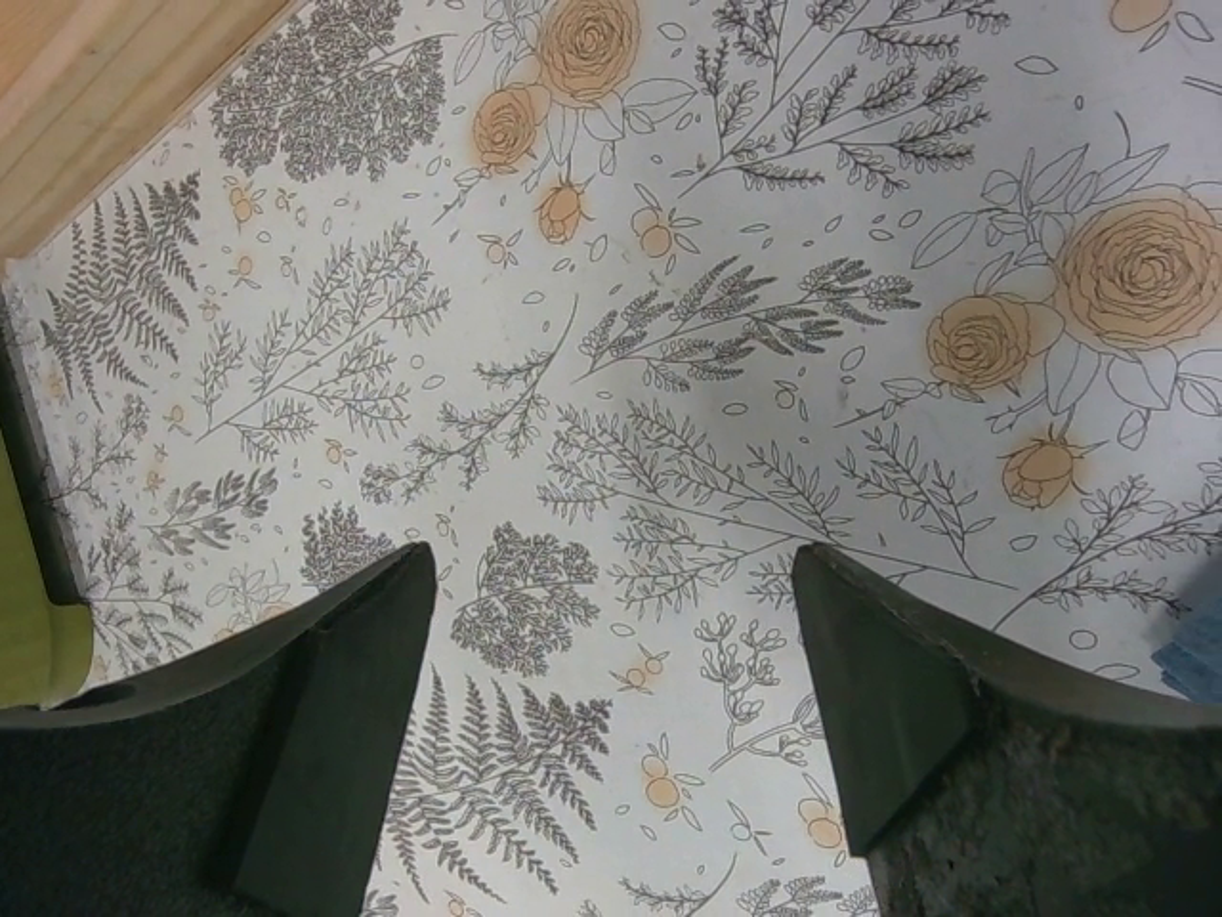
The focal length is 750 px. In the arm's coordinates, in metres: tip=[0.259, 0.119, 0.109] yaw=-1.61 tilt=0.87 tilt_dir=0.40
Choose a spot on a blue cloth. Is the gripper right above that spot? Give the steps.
Blue cloth: pixel (1190, 660)
Where the gripper would land: (762, 494)
Offset right in the picture ≈ 0.111 m
Offset up in the picture ≈ -0.031 m
Picture right, in the arm's axes = (cos(yaw), sin(yaw)) = (cos(-1.61), sin(-1.61)) = (-0.039, -0.999)
Picture up, in the arm's axes = (-sin(yaw), cos(yaw)) = (0.999, -0.039)
Move = offset right × picture right + offset up × picture up = 0.111 × (-0.039, -0.999) + (-0.031) × (0.999, -0.039) = (-0.035, -0.110) m
Goal = tip + move = (0.259, 0.119) + (-0.035, -0.110) = (0.224, 0.009) m
Length of the move = √((-0.035)² + (-0.110)²) = 0.115 m
Lined up (within 0.02 m)? 0.115 ≥ 0.02, so no
